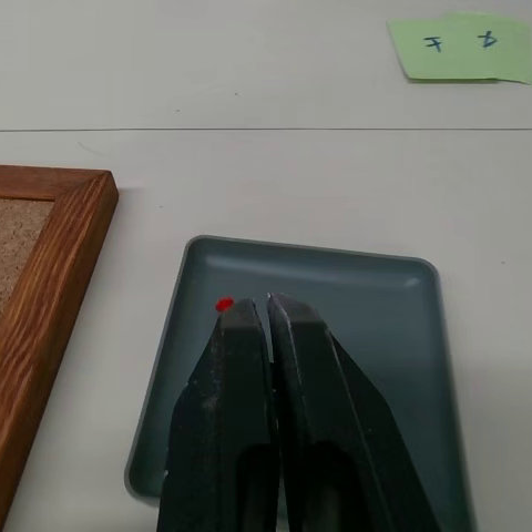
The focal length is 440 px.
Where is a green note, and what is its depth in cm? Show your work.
Location: (459, 44)
Edges: (395, 43), (531, 49)
Size in pixels = √((531 - 395)² + (49 - 43)²) = 136 px
Physical size ≈ 8.5 cm
Depth = focal length × physical size / size in pixels = 440 × 8.5 / 136 = 27.5 cm
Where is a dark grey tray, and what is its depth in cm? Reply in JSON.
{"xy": [350, 288], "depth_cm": 16.4}
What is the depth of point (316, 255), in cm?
17.0
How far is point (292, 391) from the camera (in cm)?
6.5
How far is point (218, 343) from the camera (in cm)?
7.4
